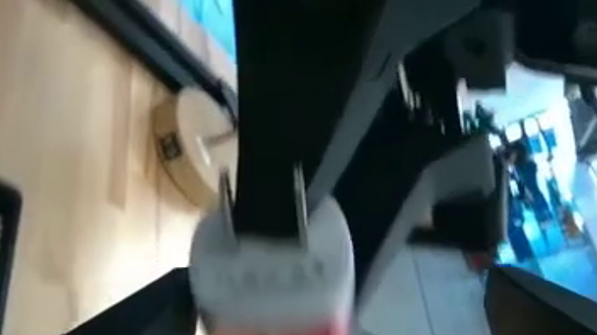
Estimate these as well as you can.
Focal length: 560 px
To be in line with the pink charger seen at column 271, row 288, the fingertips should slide 1.6 cm left.
